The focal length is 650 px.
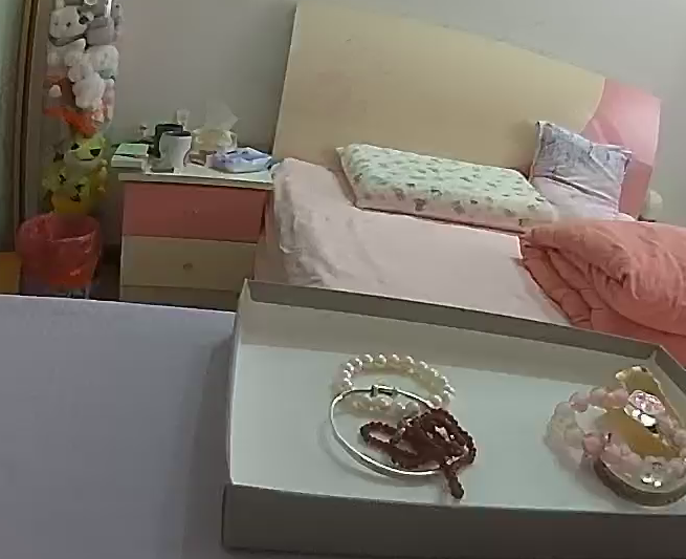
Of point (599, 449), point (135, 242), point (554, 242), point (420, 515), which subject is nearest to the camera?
point (420, 515)

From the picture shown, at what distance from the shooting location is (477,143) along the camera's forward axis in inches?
89.36

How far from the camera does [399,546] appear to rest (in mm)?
249

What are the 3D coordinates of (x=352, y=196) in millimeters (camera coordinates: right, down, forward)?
(27, -250, 1930)

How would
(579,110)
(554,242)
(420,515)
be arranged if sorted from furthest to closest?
(579,110)
(554,242)
(420,515)

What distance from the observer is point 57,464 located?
0.271 m

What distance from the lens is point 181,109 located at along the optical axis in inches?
83.39

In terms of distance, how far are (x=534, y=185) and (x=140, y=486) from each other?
2131mm

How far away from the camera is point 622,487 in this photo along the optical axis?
31.9 centimetres

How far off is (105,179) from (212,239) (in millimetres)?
407

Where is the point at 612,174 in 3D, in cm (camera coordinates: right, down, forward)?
(99.8, -43.0, 226.7)

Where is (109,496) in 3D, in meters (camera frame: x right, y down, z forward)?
(-0.104, 0.092, 0.259)

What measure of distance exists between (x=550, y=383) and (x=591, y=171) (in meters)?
2.014

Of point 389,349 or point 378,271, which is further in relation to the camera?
point 378,271

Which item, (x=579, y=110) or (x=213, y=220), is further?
(x=579, y=110)

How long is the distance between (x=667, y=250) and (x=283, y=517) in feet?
4.332

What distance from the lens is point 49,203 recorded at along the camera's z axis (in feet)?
6.521

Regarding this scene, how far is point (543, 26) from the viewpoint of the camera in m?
2.213

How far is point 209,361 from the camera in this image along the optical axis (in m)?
0.382

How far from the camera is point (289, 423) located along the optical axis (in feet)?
1.096

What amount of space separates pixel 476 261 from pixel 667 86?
1482 millimetres

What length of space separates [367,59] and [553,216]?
0.807m

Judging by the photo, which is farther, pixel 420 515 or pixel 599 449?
pixel 599 449
